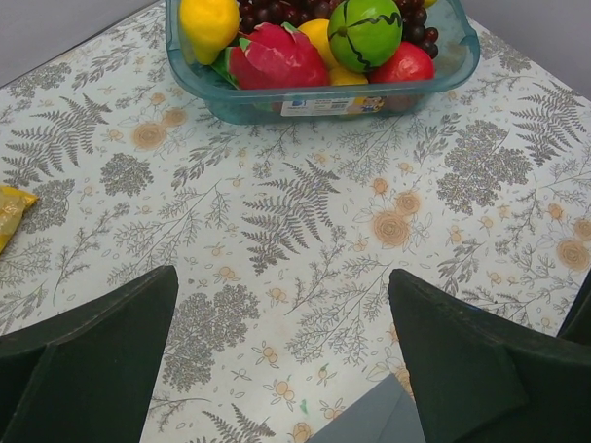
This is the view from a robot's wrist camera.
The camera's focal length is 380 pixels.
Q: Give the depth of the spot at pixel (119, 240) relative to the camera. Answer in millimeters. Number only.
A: 412
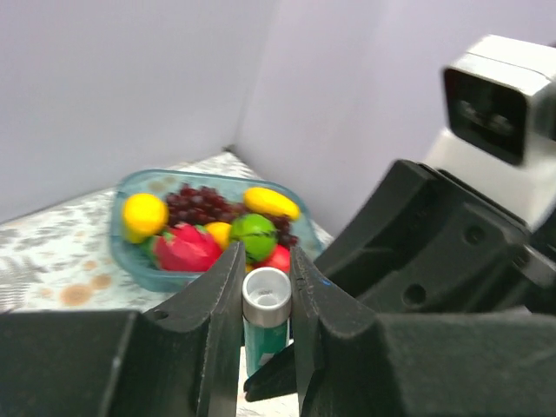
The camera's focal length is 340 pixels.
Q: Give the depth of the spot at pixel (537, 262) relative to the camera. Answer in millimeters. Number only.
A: 132
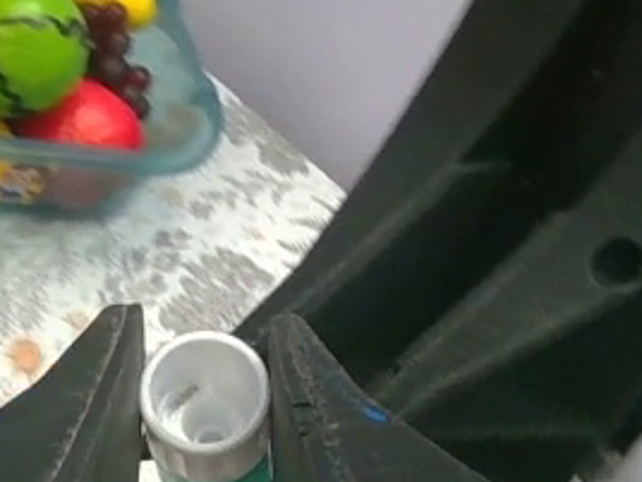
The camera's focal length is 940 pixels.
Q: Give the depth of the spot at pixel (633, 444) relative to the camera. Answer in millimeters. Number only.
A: 203
